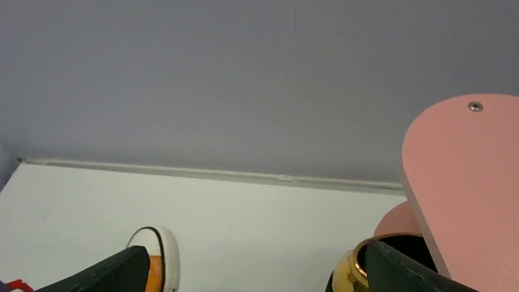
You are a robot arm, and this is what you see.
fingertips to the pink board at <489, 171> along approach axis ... 128 millimeters.
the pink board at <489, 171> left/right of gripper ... Right.
